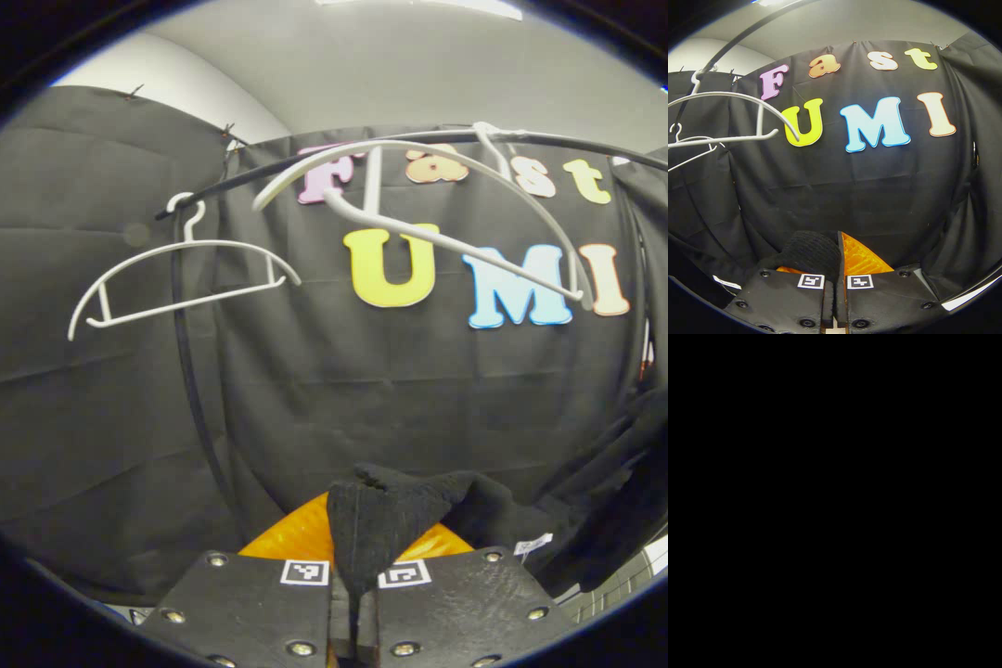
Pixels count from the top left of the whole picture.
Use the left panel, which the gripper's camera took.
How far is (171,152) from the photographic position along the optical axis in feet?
2.751

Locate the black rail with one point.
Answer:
(576, 143)

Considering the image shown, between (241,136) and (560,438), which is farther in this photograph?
(241,136)

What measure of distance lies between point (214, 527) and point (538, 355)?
132.1 cm

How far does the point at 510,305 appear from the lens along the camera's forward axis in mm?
789

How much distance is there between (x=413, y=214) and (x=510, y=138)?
0.801 m

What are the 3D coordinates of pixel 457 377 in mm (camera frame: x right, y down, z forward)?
(374, 153, 839)

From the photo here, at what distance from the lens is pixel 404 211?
37.60 inches

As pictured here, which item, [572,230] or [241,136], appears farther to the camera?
[241,136]

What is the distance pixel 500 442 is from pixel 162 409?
3.488 ft

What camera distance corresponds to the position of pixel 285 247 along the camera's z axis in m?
1.049

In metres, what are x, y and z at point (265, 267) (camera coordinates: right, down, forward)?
(-0.252, -0.280, 1.044)

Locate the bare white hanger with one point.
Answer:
[409,200]

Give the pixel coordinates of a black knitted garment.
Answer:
[502,515]

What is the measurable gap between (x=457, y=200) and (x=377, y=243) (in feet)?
1.141

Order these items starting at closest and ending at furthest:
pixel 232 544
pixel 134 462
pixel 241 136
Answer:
pixel 134 462, pixel 232 544, pixel 241 136

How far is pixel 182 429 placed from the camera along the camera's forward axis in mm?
846

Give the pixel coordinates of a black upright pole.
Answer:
[189, 372]

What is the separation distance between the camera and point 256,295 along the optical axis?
1047 mm

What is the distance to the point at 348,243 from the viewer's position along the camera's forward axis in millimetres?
979

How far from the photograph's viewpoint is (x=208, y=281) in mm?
1069
